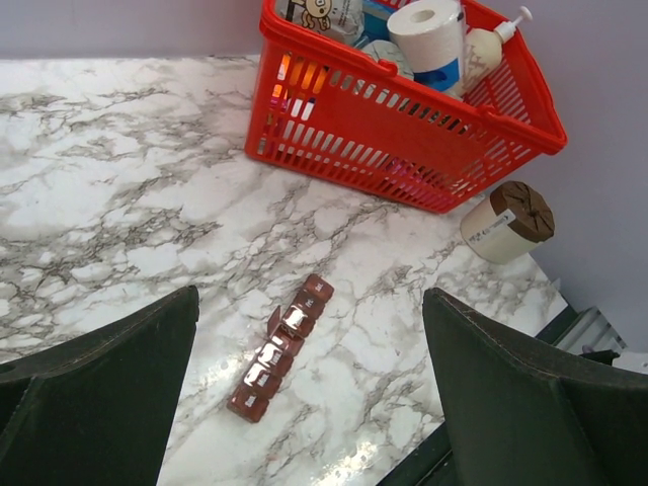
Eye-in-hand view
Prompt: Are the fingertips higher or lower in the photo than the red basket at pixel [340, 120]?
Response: lower

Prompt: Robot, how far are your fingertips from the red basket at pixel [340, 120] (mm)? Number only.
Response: 428

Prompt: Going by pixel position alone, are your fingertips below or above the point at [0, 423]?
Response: above

